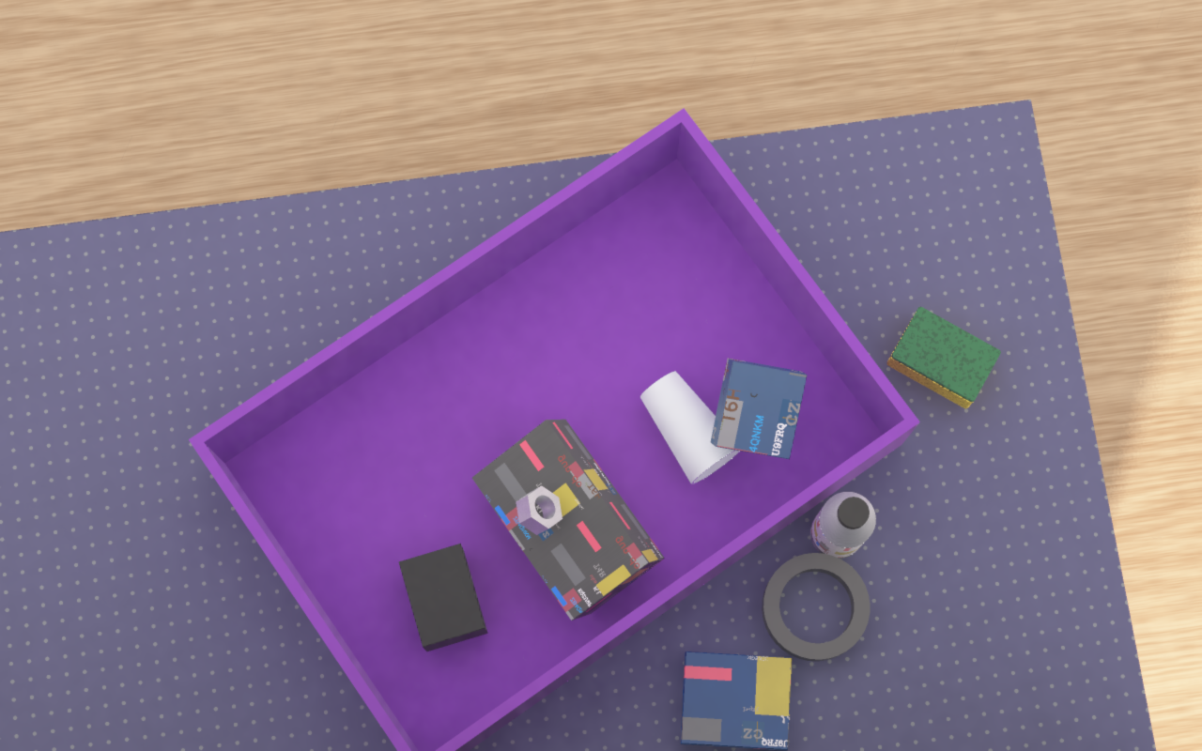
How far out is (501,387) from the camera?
213.7cm

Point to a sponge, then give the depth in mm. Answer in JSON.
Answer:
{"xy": [944, 358], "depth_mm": 2107}

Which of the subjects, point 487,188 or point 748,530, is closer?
point 748,530

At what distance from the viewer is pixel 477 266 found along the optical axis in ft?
6.787

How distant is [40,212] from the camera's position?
9.842 ft

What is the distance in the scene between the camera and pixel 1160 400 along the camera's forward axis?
115.94 inches

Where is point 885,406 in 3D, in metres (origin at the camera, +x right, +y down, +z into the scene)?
(0.286, 0.032, 2.049)

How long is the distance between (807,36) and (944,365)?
1.083 m

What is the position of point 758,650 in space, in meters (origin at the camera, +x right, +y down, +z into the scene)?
(0.161, 0.281, 2.081)

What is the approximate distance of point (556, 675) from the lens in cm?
195.5

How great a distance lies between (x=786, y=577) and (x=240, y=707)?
569 mm

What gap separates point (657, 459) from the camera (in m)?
2.120

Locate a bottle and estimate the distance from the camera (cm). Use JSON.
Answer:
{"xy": [843, 525], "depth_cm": 197.2}

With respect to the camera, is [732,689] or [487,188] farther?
[487,188]

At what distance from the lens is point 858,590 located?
207.0 cm

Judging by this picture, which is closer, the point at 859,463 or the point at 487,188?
the point at 859,463

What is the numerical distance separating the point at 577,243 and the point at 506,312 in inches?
4.20

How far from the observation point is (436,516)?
6.911 feet

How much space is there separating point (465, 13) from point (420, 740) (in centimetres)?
136.6
